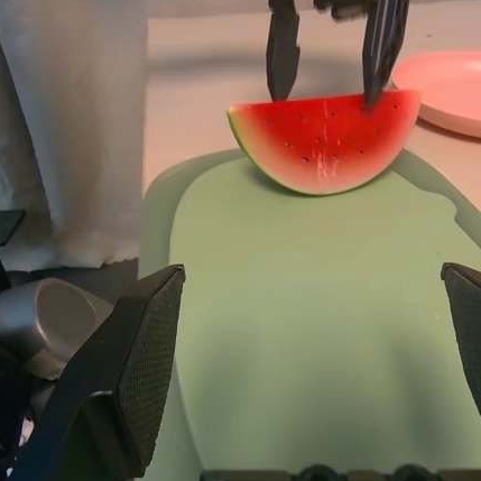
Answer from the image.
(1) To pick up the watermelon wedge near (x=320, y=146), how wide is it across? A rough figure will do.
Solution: Approximately 6 centimeters.
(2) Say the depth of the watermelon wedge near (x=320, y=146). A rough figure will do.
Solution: Approximately 26 centimeters.
